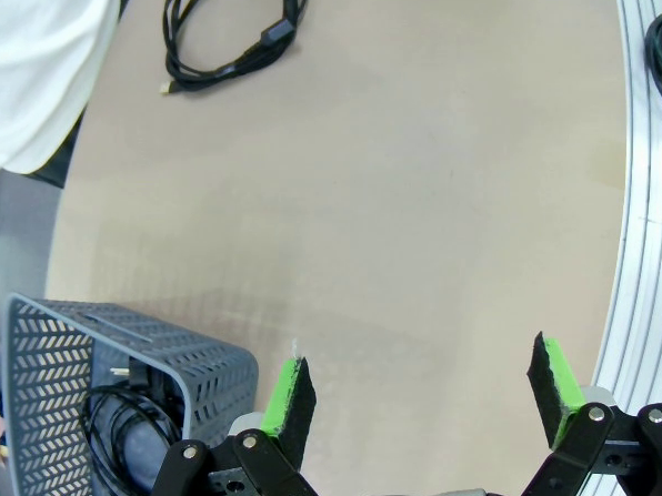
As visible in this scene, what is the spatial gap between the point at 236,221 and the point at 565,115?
0.32m

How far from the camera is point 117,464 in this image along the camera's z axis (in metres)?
0.36

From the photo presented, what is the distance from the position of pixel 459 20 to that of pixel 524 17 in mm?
68

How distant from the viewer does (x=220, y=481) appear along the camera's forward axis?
0.09 m

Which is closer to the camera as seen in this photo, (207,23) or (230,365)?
(230,365)

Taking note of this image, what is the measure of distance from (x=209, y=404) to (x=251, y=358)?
8.9 centimetres

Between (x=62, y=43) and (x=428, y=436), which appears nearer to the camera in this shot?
(x=428, y=436)

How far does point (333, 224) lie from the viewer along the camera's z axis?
34.2cm

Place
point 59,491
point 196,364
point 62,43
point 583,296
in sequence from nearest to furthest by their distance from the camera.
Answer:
point 196,364 → point 583,296 → point 59,491 → point 62,43

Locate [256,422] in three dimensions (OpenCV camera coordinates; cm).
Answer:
(-2.1, 4.8, 10.4)

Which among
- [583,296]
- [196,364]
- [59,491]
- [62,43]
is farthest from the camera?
[62,43]

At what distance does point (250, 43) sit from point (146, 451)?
0.45 meters

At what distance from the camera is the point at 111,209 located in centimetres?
40.2

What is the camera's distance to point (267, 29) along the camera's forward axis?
34.0 cm

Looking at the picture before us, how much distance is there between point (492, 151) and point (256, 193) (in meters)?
0.21

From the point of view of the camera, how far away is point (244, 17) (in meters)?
0.38

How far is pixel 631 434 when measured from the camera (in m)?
0.08

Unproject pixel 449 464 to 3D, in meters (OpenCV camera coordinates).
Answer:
(0.101, 0.186, 0.302)

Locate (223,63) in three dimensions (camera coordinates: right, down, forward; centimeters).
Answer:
(-11.2, -19.3, 38.2)

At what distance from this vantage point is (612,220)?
286 millimetres

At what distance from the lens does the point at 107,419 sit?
0.38 metres

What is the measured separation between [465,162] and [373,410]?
0.22 metres

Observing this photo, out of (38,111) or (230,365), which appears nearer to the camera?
(230,365)
